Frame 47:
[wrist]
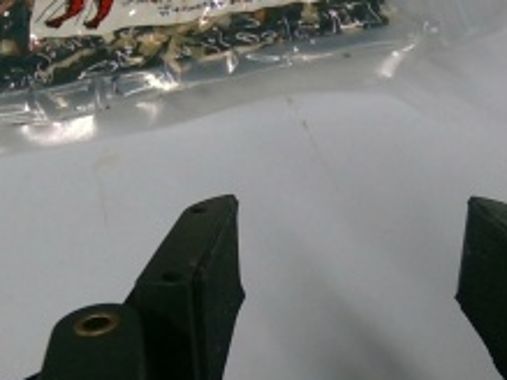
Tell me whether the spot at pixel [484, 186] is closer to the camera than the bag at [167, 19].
yep

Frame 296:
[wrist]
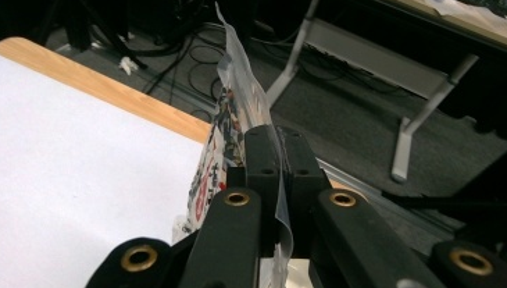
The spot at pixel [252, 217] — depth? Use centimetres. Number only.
6.6

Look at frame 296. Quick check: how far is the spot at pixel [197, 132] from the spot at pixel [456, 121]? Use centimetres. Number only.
180.4

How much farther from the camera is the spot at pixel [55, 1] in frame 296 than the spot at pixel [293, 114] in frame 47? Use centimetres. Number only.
111.2

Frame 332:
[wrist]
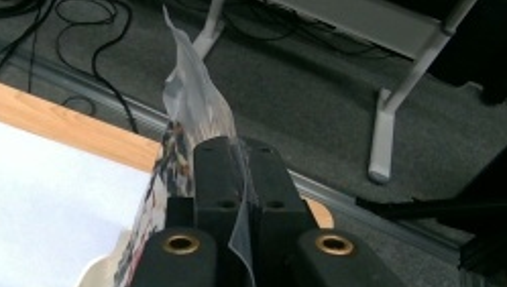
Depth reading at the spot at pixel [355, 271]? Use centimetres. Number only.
6.7

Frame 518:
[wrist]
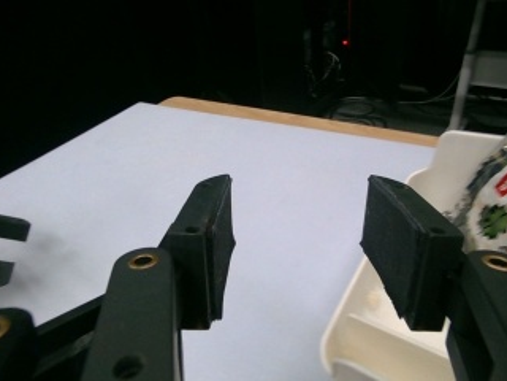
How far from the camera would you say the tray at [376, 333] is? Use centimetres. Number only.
19.9

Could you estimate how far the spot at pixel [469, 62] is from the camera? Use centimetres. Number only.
132.7

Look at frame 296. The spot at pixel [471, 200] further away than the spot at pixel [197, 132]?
yep

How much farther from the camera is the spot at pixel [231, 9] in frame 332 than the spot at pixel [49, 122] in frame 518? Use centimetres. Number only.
75.0

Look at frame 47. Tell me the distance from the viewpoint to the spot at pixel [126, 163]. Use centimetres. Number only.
18.6

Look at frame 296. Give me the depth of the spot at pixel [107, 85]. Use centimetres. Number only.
58.1

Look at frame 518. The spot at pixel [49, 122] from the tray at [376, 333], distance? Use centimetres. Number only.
119.2

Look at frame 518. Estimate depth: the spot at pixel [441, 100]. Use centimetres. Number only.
171.5

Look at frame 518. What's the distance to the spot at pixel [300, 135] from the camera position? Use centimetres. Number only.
51.5

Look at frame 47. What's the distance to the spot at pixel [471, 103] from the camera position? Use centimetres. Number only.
17.0

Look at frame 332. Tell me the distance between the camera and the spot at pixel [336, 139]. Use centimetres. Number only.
152.6

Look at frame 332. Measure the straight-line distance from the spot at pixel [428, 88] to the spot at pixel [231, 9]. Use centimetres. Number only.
85.9

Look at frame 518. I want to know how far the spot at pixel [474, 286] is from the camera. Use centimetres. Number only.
6.3

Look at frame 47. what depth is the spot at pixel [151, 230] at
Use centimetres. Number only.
16.7

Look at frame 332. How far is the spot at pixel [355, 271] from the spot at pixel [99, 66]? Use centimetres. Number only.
147.4

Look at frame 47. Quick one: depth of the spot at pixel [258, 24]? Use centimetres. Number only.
19.3

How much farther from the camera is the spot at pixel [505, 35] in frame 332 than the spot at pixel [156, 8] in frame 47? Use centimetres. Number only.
158.8

